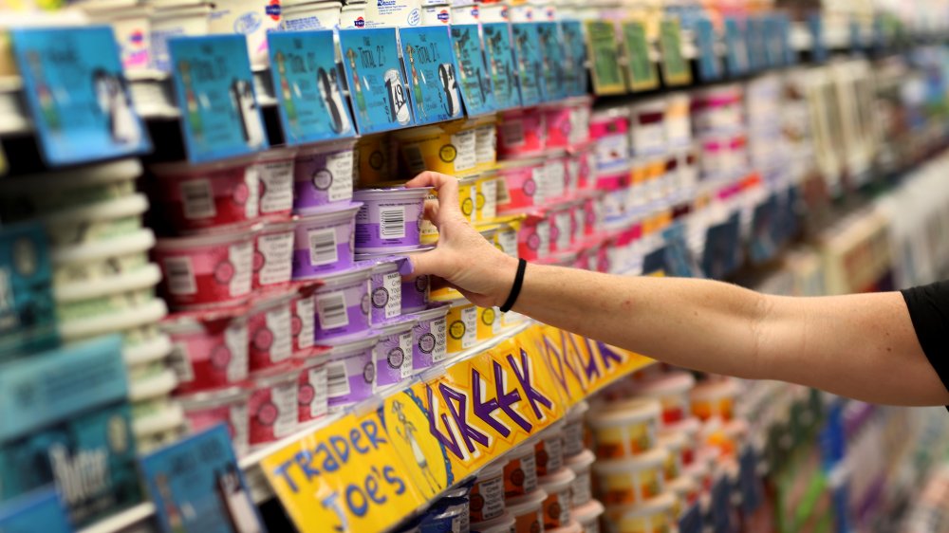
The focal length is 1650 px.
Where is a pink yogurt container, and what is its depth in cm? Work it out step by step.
Position in the image: (208, 194)
Edges: (155, 194), (258, 194)
Apparent size = 258 - 155 = 103 px
True size: about 9.6 cm
Depth = focal length * true size / apparent size = 1650 * 9.6 / 103 = 153.8 cm
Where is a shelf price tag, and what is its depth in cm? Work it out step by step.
Position in the image: (78, 95)
Edges: (41, 28), (112, 157)
Apparent size = sqrt((112 - 41)^2 + (157 - 28)^2) = 147 px
True size: about 12.0 cm
Depth = focal length * true size / apparent size = 1650 * 12.0 / 147 = 134.7 cm
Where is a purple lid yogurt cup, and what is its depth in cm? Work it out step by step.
Position in the image: (324, 242)
Edges: (299, 279), (353, 203)
Apparent size = sqrt((353 - 299)^2 + (279 - 203)^2) = 93 px
True size: about 9.4 cm
Depth = focal length * true size / apparent size = 1650 * 9.4 / 93 = 166.8 cm
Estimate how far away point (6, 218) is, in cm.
138.0
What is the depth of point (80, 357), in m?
1.355
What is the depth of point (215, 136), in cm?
145.6
